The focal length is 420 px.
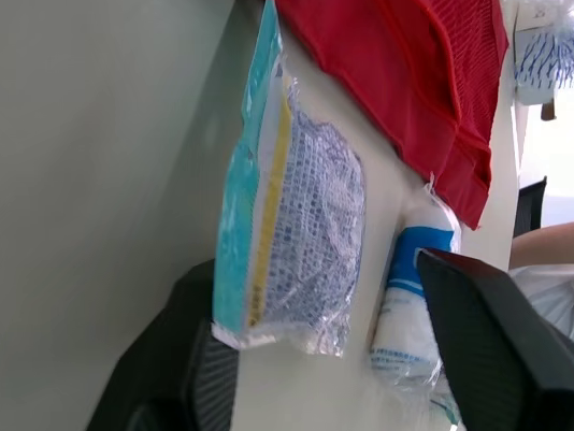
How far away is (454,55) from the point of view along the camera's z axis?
0.232 m

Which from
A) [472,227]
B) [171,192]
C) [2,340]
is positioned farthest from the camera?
[472,227]

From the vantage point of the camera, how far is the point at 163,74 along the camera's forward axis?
3.53 inches

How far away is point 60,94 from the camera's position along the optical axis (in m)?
0.073

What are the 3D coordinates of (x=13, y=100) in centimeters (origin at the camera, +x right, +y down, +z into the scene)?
(-4.3, -1.8, 6.8)

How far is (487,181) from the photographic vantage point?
35.5 cm

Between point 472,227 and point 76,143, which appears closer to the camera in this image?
point 76,143

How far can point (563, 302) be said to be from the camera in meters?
0.945

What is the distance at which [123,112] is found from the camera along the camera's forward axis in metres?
0.083

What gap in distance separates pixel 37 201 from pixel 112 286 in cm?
2.1

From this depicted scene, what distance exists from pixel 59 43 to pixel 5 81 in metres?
0.011

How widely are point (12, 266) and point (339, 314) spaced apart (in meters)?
0.083

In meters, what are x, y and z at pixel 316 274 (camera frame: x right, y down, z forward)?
(0.008, 0.015, 0.108)

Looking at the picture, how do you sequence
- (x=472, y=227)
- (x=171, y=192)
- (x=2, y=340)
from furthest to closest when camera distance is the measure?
(x=472, y=227) > (x=171, y=192) > (x=2, y=340)

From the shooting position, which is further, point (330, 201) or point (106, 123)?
point (330, 201)

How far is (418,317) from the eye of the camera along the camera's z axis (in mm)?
185

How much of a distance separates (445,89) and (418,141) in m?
0.031

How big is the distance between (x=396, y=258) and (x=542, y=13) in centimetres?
49.3

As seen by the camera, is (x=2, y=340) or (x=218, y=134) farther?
(x=218, y=134)

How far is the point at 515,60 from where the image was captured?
0.567 metres

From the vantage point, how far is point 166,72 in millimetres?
90

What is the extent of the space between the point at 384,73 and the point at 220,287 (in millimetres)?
129

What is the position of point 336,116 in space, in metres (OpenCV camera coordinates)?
(0.018, -0.036, 0.155)
